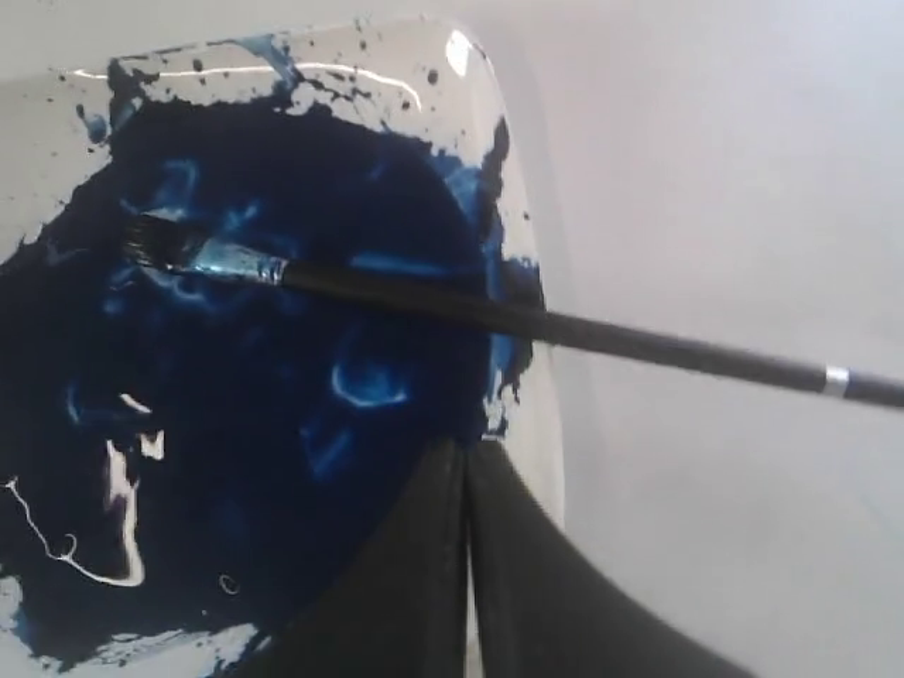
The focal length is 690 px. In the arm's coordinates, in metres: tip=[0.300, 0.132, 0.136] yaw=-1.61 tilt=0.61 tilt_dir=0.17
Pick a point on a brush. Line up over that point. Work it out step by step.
Brush: at (177, 247)
Going straight down, the gripper lands at: (498, 491)
Offset right in the picture ~ -0.129 m
Offset up in the picture ~ 0.093 m
Picture right, in the arm's axes = (cos(yaw), sin(yaw)) = (cos(-1.61), sin(-1.61)) = (-0.039, -0.999)
Picture up, in the arm's axes = (-sin(yaw), cos(yaw)) = (0.999, -0.039)
Move = offset right * picture right + offset up * picture up = -0.129 * (-0.039, -0.999) + 0.093 * (0.999, -0.039) = (0.098, 0.125) m
New position = tip + move = (0.300, 0.132) + (0.098, 0.125) = (0.398, 0.257) m
Length of the move = sqrt(0.098**2 + 0.125**2) = 0.159 m
Lined up to begin with (within 0.02 m)? 0.159 >= 0.02, so no
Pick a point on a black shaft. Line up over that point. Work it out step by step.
Black shaft: at (397, 293)
Going straight down, the gripper lands at: (498, 491)
Offset right in the picture ~ -0.039 m
Offset up in the picture ~ 0.073 m
Picture right, in the arm's axes = (cos(yaw), sin(yaw)) = (cos(-1.61), sin(-1.61)) = (-0.039, -0.999)
Picture up, in the arm's axes = (-sin(yaw), cos(yaw)) = (0.999, -0.039)
Move = offset right * picture right + offset up * picture up = -0.039 * (-0.039, -0.999) + 0.073 * (0.999, -0.039) = (0.074, 0.036) m
New position = tip + move = (0.300, 0.132) + (0.074, 0.036) = (0.374, 0.168) m
Length of the move = sqrt(0.074**2 + 0.036**2) = 0.082 m
Lined up to begin with (within 0.02 m)? 0.082 >= 0.02, so no
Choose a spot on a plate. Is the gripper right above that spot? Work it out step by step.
Plate: at (208, 438)
Going straight down, the gripper lands at: (498, 491)
Offset right in the picture ~ -0.108 m
Offset up in the picture ~ 0.017 m
Picture right, in the arm's axes = (cos(yaw), sin(yaw)) = (cos(-1.61), sin(-1.61)) = (-0.039, -0.999)
Picture up, in the arm's axes = (-sin(yaw), cos(yaw)) = (0.999, -0.039)
Move = offset right * picture right + offset up * picture up = -0.108 * (-0.039, -0.999) + 0.017 * (0.999, -0.039) = (0.021, 0.107) m
New position = tip + move = (0.300, 0.132) + (0.021, 0.107) = (0.321, 0.239) m
Length of the move = sqrt(0.021**2 + 0.107**2) = 0.109 m
Lined up (within 0.02 m)? 0.109 >= 0.02, so no
